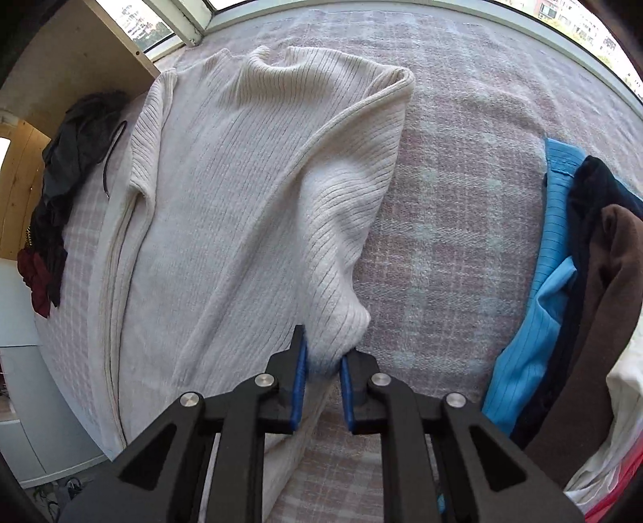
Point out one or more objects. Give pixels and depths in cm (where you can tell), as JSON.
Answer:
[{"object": "checked blanket", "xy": [462, 221]}, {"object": "cream ribbed knit sweater", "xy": [241, 193], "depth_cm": 14.4}]

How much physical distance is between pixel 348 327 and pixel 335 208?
0.056 m

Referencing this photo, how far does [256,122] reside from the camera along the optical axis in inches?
5.69

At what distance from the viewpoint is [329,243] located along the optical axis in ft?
0.381

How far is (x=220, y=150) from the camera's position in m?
0.149

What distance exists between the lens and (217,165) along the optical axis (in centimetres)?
14.9

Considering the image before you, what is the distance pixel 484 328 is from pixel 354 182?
4.42 inches

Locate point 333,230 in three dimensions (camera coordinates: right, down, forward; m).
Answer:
(0.006, -0.018, 0.118)

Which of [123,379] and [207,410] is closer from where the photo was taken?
[207,410]

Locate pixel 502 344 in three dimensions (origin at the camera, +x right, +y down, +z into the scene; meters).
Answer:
(0.110, 0.047, 0.115)

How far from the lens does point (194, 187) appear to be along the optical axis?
15.4 cm

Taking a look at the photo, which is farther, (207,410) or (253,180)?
(253,180)

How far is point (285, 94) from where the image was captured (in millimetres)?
142

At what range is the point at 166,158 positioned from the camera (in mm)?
166

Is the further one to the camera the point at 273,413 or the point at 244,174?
the point at 244,174

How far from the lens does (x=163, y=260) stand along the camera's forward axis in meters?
0.161

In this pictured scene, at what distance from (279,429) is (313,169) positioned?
12.2 centimetres

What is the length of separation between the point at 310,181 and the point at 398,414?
0.372 feet
